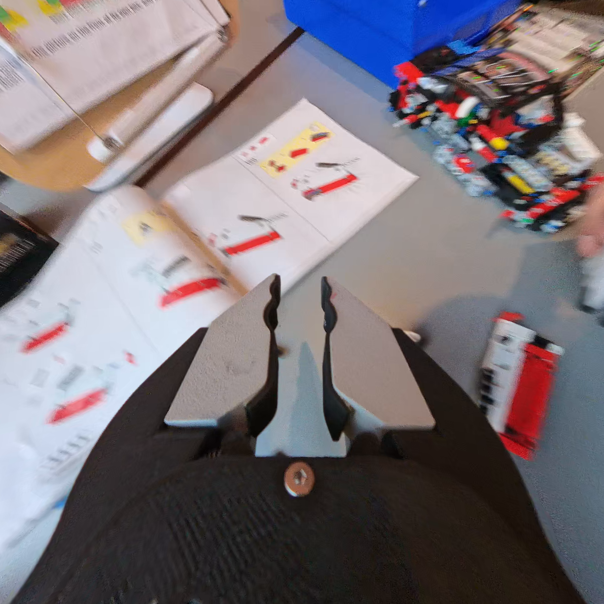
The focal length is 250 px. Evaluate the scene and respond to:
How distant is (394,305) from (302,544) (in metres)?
0.227

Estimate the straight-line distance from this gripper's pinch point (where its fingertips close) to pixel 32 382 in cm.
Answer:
28.5

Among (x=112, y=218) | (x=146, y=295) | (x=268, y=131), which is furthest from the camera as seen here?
(x=268, y=131)

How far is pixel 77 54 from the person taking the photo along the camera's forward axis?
22.7 cm

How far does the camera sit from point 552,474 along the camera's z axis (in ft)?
0.628

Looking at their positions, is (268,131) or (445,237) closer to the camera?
(445,237)

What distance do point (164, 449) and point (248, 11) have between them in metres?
0.678

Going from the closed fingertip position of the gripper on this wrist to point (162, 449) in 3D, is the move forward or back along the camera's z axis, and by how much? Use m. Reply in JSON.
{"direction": "back", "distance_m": 0.094}

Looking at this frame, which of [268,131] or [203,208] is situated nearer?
[203,208]

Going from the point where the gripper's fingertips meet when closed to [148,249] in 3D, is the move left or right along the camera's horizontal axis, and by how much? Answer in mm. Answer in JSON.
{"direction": "left", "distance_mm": 142}

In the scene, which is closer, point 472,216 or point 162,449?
point 162,449

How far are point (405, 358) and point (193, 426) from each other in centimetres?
6.4

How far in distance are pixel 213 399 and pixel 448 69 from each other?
381 millimetres

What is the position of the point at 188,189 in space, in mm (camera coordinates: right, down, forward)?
(-135, -134, 303)

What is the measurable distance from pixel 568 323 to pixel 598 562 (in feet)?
0.561

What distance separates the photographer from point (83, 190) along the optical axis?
0.332 m

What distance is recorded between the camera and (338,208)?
0.948 feet

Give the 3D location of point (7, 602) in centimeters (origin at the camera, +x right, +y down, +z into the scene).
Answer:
(-22.4, 22.8, 19.2)

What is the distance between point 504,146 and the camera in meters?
0.269

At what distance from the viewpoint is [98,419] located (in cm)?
21.7

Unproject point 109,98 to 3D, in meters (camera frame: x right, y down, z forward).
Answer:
(-0.189, -0.200, 0.249)

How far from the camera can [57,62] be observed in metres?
0.220

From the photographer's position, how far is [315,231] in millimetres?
279

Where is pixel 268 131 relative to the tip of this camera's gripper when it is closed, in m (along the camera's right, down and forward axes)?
(-0.044, -0.211, 0.185)

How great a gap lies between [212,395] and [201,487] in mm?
24

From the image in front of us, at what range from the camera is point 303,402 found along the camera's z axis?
0.224 meters

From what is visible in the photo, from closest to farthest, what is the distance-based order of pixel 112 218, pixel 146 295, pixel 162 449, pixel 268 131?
pixel 162 449 → pixel 146 295 → pixel 112 218 → pixel 268 131
